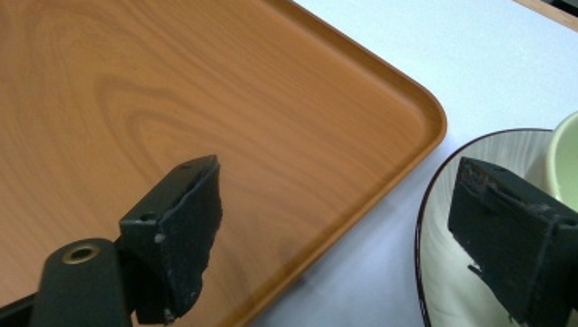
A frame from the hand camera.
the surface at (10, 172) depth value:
15.3 centimetres.
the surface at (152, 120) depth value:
18.0 centimetres.
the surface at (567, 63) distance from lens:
27.4 centimetres.
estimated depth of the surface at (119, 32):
22.3 centimetres.
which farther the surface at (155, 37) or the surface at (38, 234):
The surface at (155, 37).
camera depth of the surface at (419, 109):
20.7 centimetres.
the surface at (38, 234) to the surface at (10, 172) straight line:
3.7 centimetres.
